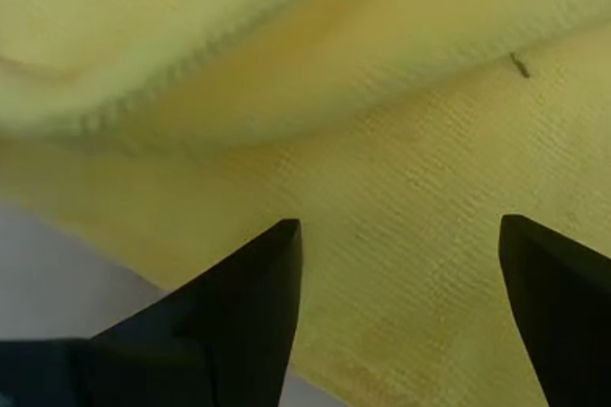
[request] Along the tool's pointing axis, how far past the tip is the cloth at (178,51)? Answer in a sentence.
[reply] In the gripper's forward direction, the gap from the tips to the cloth at (178,51) measures 1.6 cm.
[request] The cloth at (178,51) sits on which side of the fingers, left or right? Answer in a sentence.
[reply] Relative to the gripper, the cloth at (178,51) is on the left.
